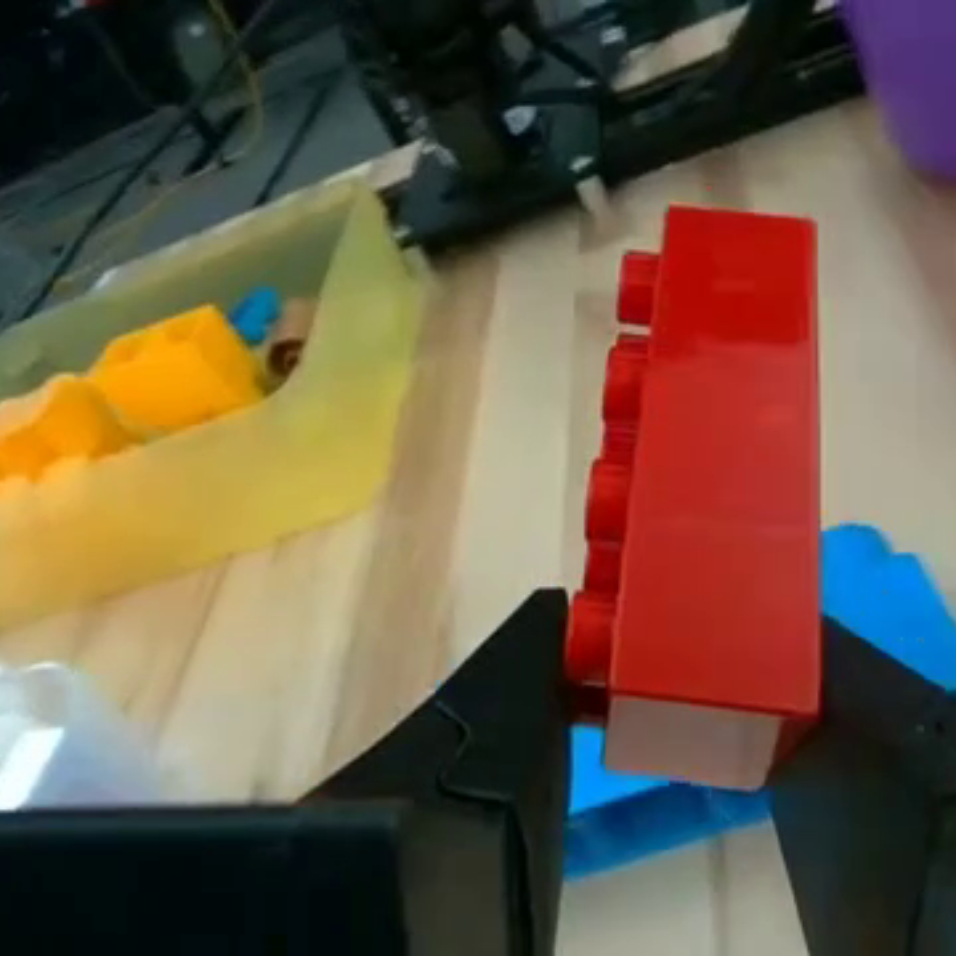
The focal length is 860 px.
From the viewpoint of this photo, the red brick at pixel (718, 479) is 9.0 centimetres away.
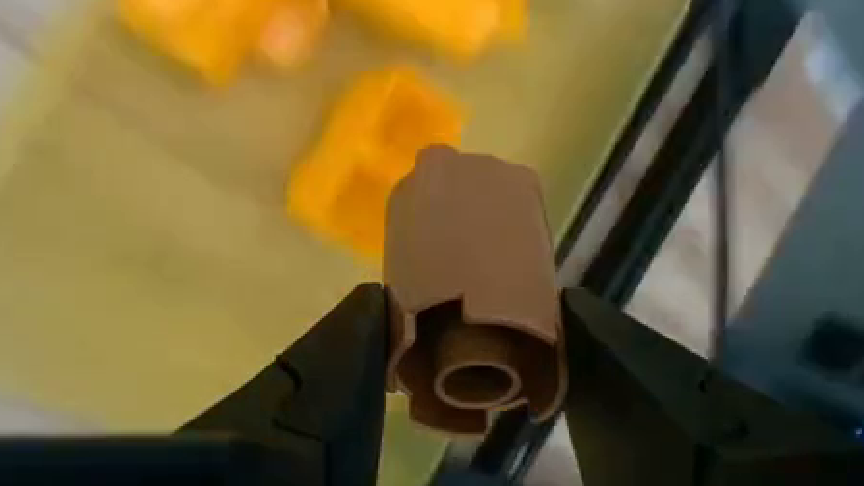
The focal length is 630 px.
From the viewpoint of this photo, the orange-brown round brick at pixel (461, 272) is 9.6 centimetres away.
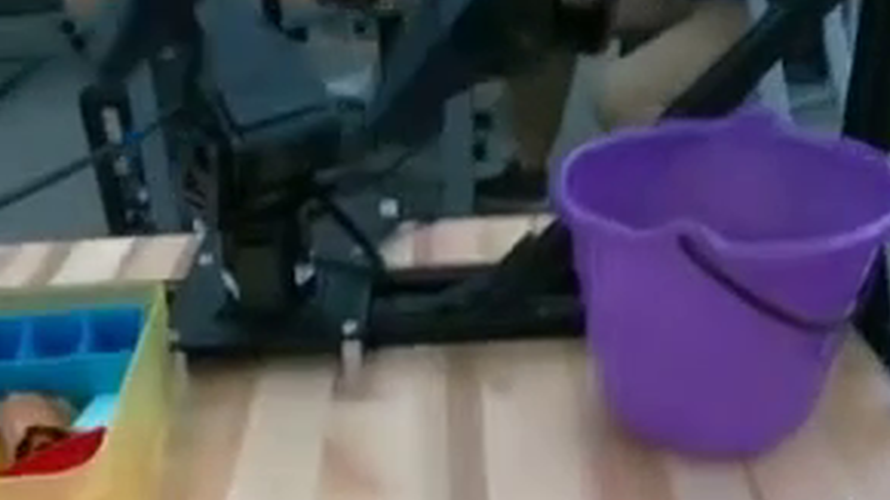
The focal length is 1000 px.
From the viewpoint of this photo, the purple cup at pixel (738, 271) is 41.2 centimetres away.
